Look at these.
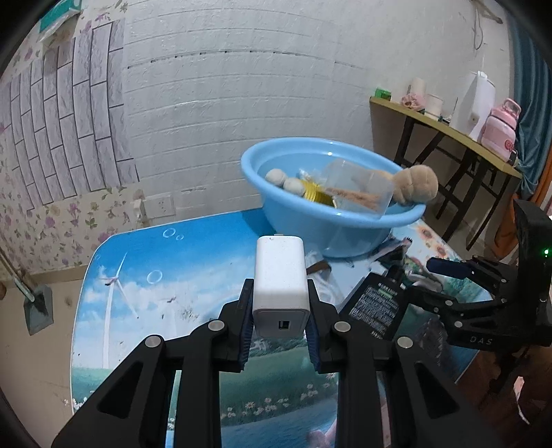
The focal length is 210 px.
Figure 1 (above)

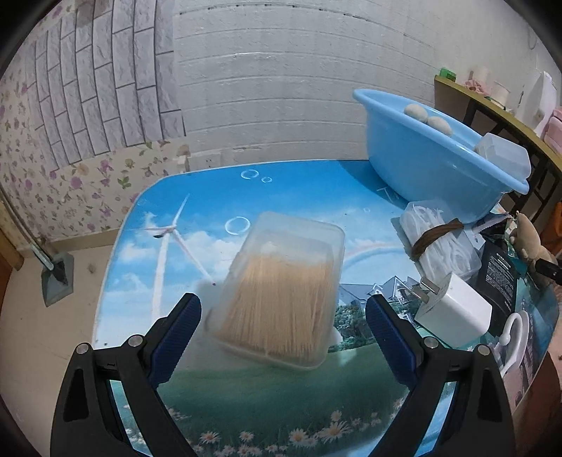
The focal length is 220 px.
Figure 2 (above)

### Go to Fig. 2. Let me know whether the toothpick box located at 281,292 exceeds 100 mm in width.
Nope

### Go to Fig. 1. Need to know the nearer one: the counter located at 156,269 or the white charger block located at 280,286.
The white charger block

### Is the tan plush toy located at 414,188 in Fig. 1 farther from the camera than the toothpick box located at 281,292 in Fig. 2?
Yep

